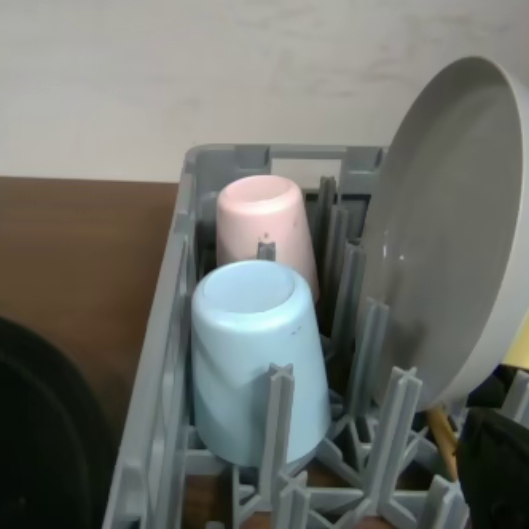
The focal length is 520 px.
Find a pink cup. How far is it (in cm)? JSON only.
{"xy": [262, 203], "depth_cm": 33.0}
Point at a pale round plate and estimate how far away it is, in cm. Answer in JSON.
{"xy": [462, 203], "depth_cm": 27.1}
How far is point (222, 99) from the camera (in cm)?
58.2
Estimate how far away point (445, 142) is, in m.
0.297
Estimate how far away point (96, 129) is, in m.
0.613
